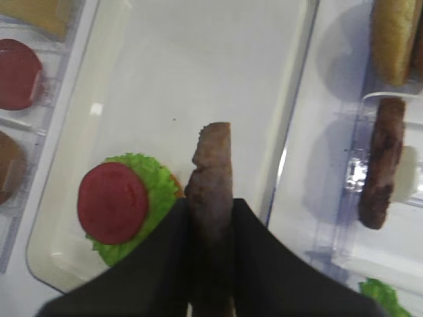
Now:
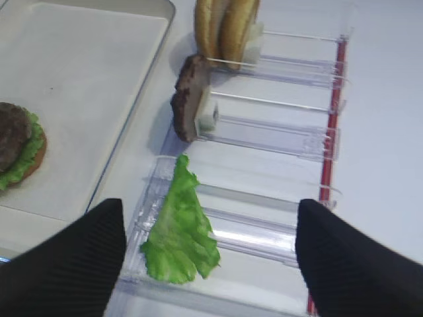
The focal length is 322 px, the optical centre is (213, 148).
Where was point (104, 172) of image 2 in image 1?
hidden
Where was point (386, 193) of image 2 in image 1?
out of view
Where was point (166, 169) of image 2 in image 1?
[332, 241]
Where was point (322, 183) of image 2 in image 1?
out of view
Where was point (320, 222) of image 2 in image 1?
on the gripper
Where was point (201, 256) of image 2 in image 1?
out of view
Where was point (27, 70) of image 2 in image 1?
[145, 94]
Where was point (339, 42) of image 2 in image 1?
out of view
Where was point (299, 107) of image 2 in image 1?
out of view
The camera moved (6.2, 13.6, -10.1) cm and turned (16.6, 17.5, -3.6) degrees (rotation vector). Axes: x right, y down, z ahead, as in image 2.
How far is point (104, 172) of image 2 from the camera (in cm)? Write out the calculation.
Match in image 1: hidden, so can't triangulate
Depth ≈ 35.1 cm
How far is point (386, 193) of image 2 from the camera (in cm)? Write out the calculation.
Match in image 1: out of view, so can't triangulate
Depth ≈ 32.9 cm
